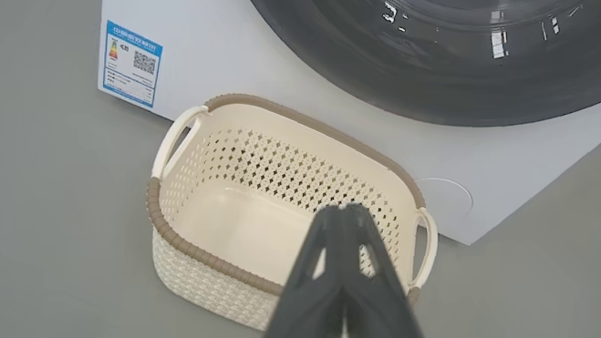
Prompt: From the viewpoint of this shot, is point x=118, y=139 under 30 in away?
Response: Yes

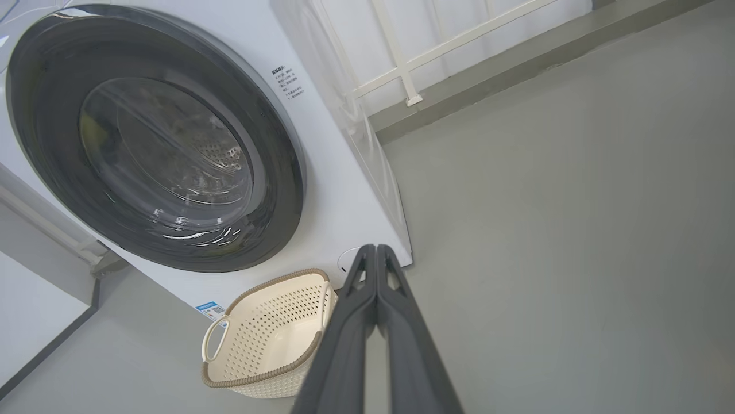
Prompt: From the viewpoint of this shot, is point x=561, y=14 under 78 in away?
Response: Yes

